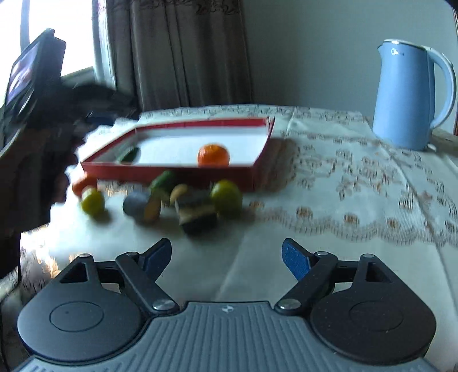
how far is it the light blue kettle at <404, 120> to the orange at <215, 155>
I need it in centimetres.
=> 38.6 centimetres.
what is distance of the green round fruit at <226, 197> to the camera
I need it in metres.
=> 0.205 metres.
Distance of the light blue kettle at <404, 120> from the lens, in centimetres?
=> 30.4 centimetres.
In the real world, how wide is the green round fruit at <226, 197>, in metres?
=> 0.030 metres.
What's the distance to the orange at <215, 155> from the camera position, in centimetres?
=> 27.7 centimetres.
